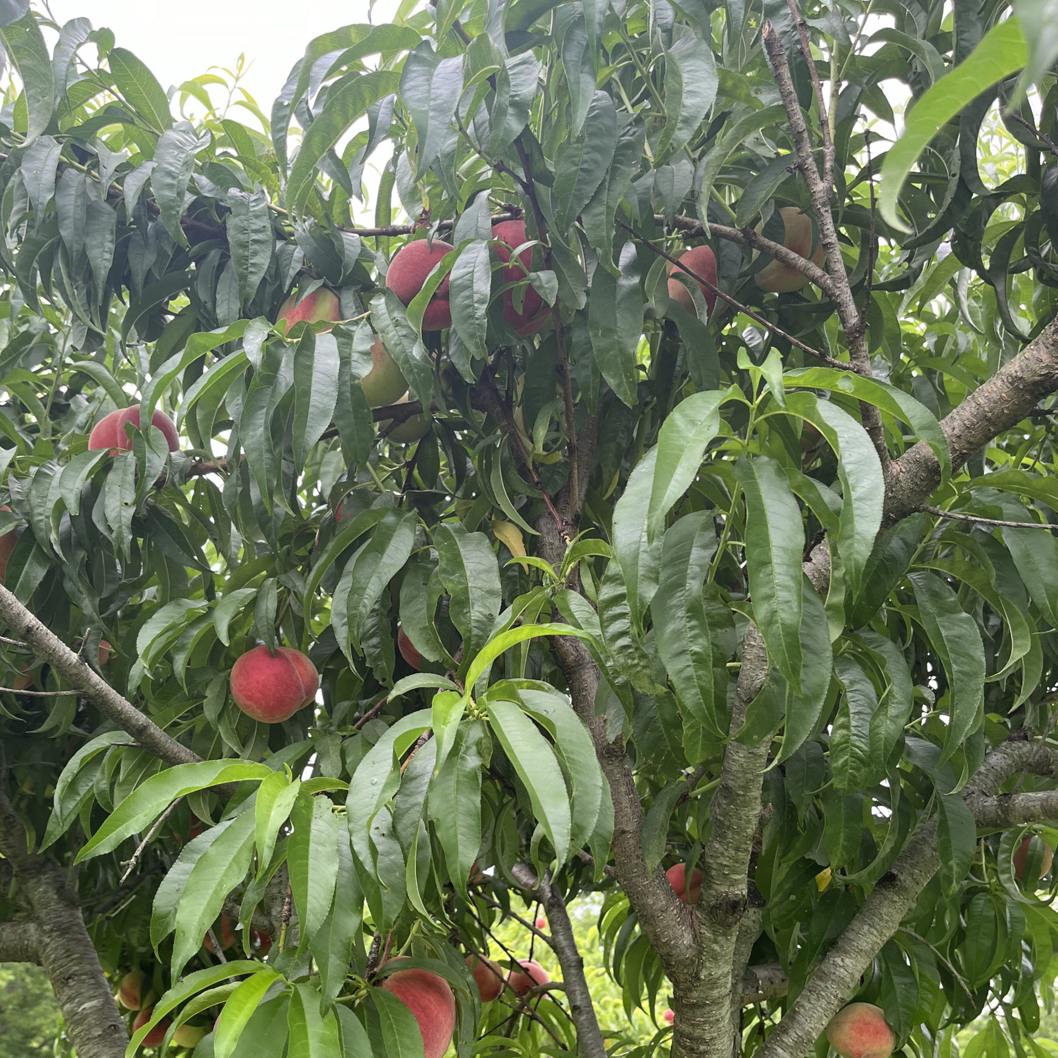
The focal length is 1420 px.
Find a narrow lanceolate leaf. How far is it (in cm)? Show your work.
Pixel: (776, 561)
Edges: (760, 455), (794, 689)
Span in the image = √((794 - 760)² + (689 - 455)²) = 236 px
True span ≈ 12.2 cm
Depth = focal length · true span / span in the image = 1420 · 12.2 / 236 = 73.4 cm
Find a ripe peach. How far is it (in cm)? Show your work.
Pixel: (515, 274)
Edges: (506, 221), (531, 334)
Span in the image = √((531 - 506)² + (334 - 221)²) = 116 px
True span ≈ 8.5 cm
Depth = focal length · true span / span in the image = 1420 · 8.5 / 116 = 104.1 cm
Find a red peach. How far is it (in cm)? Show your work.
Pixel: (426, 1008)
Edges: (409, 969), (445, 1053)
Span in the image = √((445 - 409)² + (1053 - 969)²) = 91 px
True span ≈ 6.3 cm
Depth = focal length · true span / span in the image = 1420 · 6.3 / 91 = 98.3 cm
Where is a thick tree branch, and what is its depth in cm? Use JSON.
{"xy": [587, 1029], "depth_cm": 142.8}
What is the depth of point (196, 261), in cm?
112.2
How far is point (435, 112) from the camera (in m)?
0.881
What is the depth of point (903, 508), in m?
0.897
